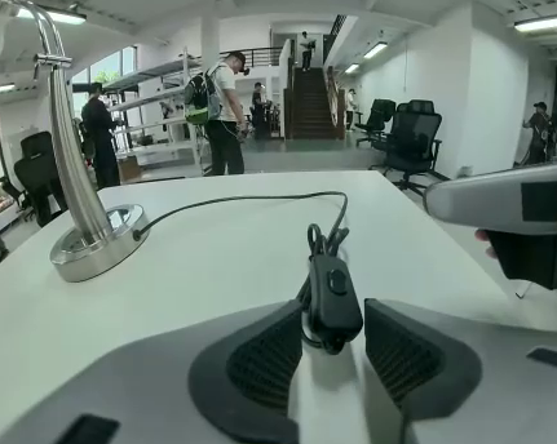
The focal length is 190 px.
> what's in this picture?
A gripper reaches toward a black inline switch on a cord on a white table, with people and office chairs in the room behind.
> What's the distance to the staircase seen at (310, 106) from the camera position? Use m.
approx. 5.11m
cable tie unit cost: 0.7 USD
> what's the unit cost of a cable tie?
0.7 USD
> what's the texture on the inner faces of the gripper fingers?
They have a dark, fine mesh-like texture.
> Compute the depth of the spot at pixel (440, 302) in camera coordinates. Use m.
approx. 0.12m
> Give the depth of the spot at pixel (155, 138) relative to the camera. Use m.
approx. 6.66m
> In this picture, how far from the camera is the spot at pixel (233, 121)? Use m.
approx. 1.72m
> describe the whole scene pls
A white table fills the foreground, with a shiny metal lamp base on the left and its black cord running to a switch between two gripper fingers. Behind it is a large white room with shelving, office chairs and a staircase. Several people are standing around the room.
